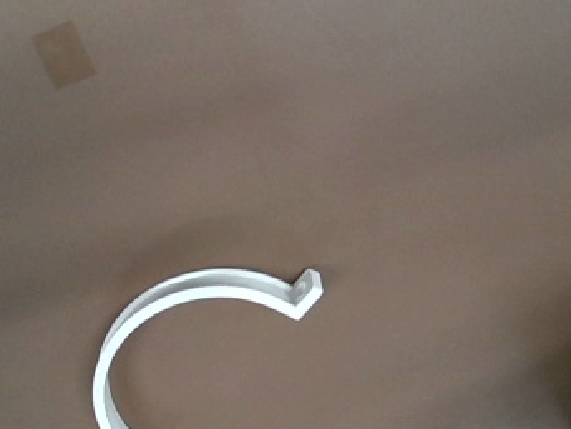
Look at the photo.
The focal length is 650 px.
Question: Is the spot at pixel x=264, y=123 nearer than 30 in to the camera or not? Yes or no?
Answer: yes

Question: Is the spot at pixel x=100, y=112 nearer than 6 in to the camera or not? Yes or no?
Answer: no

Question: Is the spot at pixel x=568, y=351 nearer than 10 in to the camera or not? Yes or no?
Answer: no

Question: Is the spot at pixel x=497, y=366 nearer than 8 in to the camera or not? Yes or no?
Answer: no

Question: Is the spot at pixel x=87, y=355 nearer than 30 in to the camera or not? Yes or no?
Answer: yes

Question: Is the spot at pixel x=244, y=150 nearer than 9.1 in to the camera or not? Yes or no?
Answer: no

